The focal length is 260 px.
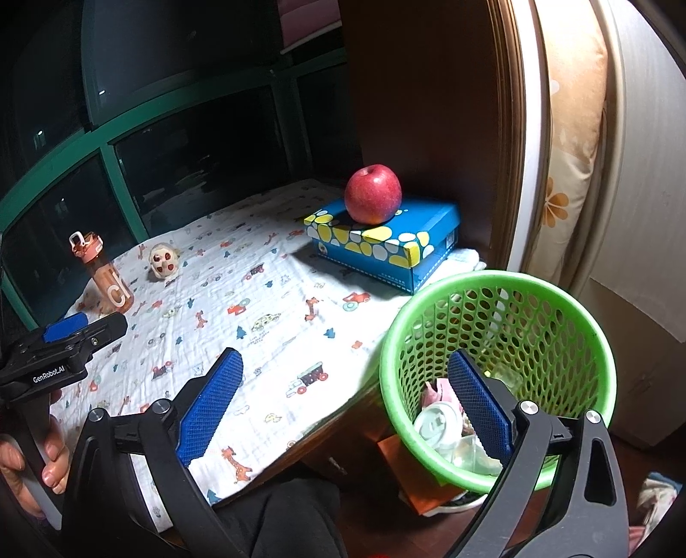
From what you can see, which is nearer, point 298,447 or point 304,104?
point 298,447

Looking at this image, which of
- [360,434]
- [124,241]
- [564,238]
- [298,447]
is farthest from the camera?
[124,241]

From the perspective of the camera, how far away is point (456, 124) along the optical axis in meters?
0.321

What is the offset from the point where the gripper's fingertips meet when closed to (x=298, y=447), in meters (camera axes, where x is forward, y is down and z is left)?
(0.111, 0.147, 0.052)

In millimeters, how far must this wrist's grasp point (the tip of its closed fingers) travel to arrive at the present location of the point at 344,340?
209

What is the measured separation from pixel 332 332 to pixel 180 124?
77.6 cm

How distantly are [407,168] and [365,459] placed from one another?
1.906ft

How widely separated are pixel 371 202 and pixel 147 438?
1.147ft

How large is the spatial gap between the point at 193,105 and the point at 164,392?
77.9cm

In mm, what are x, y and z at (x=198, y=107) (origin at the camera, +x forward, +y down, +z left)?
(608, -530, 459)

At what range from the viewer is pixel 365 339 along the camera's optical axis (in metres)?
0.325

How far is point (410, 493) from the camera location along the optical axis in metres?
0.356

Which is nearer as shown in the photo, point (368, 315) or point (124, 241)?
point (368, 315)

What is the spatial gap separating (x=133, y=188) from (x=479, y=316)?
93.6 centimetres

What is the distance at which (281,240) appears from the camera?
1.948 feet

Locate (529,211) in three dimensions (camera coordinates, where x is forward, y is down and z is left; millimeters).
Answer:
(568, -176, -494)

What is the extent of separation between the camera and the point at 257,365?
330 mm

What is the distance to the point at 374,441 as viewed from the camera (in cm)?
44.5

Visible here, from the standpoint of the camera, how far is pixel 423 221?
365 mm

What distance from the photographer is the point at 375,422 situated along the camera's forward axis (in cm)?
38.9

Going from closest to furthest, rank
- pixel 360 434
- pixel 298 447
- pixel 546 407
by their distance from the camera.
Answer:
pixel 298 447
pixel 546 407
pixel 360 434

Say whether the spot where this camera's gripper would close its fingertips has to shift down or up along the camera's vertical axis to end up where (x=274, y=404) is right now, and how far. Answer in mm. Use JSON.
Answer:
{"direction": "down", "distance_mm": 112}

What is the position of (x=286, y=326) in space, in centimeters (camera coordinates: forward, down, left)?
(38.1, 7.2, 8.7)

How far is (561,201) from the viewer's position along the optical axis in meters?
0.461

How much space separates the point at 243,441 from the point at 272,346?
0.477ft

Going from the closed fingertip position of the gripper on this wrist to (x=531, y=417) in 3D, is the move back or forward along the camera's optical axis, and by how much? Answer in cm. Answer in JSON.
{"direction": "back", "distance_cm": 7.0}

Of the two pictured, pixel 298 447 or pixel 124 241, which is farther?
pixel 124 241
